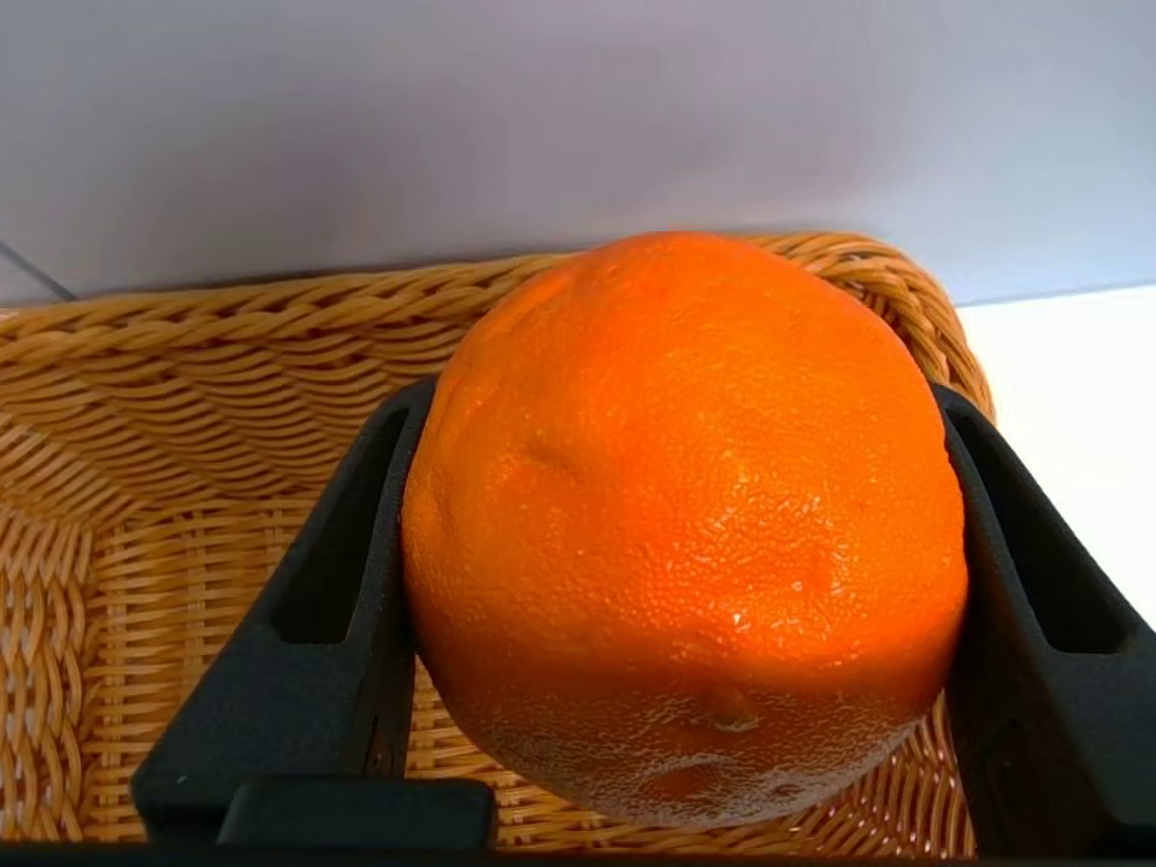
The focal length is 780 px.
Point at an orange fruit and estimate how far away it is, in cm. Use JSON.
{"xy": [683, 515], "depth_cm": 7.5}
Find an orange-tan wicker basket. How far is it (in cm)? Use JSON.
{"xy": [84, 449], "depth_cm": 22.3}
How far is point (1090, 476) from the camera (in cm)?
29.4
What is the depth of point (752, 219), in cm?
21.4
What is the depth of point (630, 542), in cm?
7.5
